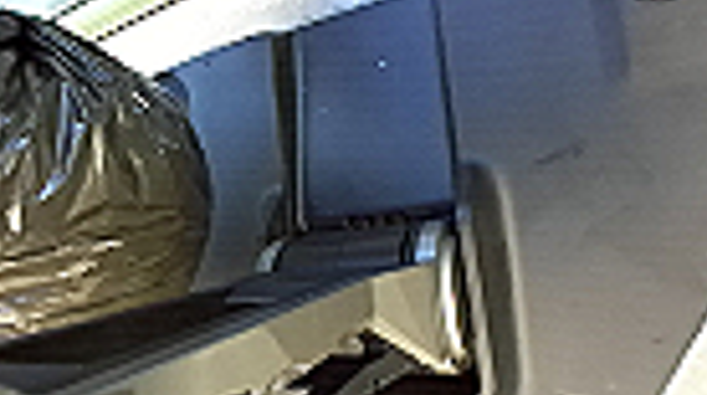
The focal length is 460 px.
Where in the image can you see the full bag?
[69, 192]

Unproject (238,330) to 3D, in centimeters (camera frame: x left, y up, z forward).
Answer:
(4.4, -5.1, 17.4)

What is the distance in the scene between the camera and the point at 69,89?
27.2 centimetres

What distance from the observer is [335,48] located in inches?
20.67

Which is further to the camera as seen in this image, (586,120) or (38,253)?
(586,120)

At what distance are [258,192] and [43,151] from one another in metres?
0.301

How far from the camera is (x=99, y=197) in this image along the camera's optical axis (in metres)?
0.270

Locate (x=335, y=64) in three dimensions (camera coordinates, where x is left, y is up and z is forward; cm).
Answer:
(2.1, 15.2, 52.6)

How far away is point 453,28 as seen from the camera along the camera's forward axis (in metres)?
0.432

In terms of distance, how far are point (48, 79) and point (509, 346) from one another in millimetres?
401

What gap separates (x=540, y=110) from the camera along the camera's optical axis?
1.338 ft

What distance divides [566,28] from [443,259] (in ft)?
0.731

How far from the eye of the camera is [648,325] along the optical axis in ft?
1.247

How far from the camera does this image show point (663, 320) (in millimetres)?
375

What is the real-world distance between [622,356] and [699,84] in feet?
0.737

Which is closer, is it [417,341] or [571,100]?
[417,341]

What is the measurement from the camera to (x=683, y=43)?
14.49 inches

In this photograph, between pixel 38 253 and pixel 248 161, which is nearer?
pixel 38 253
